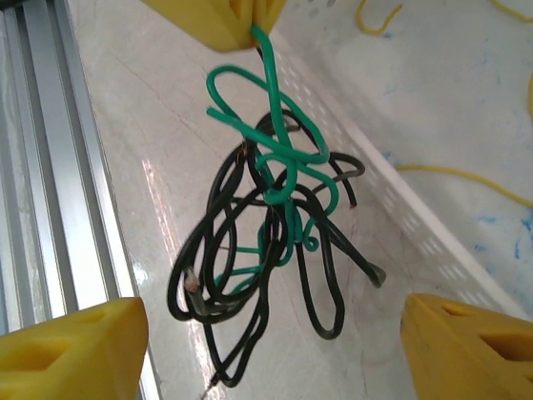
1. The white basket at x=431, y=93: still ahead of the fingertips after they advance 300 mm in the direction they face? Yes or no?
No.
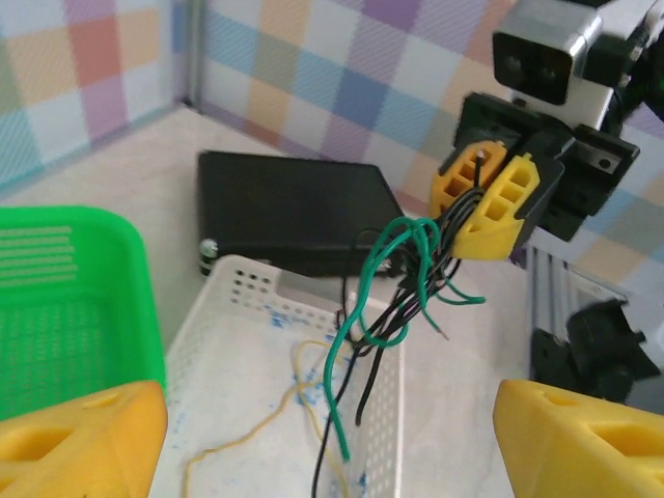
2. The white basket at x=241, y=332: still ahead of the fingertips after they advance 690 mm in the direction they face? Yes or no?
No.
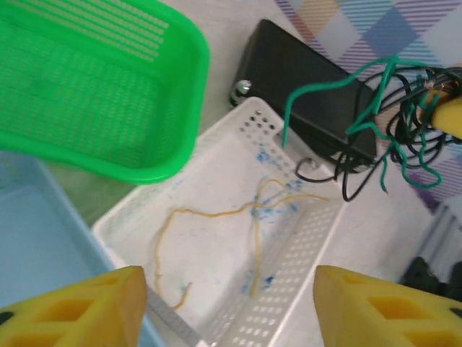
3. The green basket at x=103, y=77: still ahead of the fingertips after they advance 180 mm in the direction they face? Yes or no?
Yes.
